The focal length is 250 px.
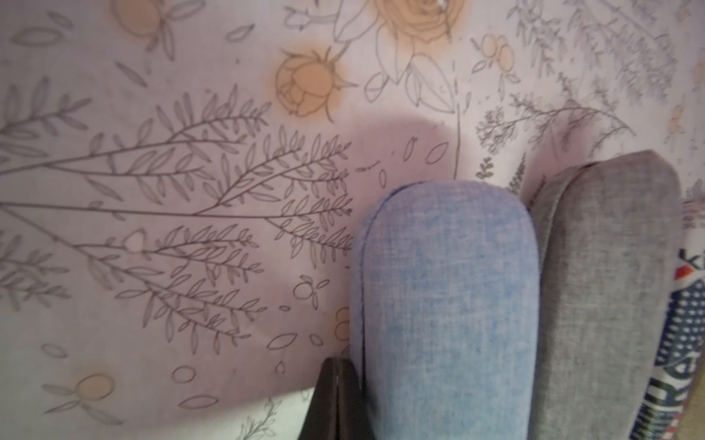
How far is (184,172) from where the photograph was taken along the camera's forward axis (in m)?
0.073

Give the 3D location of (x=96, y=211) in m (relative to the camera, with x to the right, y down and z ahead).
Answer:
(-0.068, -0.004, 0.067)

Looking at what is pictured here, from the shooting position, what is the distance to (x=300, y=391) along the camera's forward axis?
0.096 meters

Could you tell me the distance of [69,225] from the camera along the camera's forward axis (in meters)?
0.066

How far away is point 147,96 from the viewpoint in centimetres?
6.7

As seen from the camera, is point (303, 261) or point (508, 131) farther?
point (508, 131)

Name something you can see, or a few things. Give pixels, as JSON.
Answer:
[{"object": "light blue case", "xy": [445, 305]}]

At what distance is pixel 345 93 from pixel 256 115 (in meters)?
0.031

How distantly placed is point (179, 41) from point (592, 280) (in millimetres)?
166

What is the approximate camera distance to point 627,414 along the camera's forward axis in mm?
111

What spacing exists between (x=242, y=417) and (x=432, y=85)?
0.137 m

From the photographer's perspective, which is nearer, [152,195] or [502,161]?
[152,195]

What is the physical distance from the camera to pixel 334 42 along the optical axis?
0.266 ft

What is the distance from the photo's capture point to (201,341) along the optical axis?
8.1 cm

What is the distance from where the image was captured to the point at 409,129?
0.095 metres

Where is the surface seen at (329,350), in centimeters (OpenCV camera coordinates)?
(-0.6, 4.6, 9.8)

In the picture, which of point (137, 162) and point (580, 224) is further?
point (580, 224)

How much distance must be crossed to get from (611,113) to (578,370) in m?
0.127
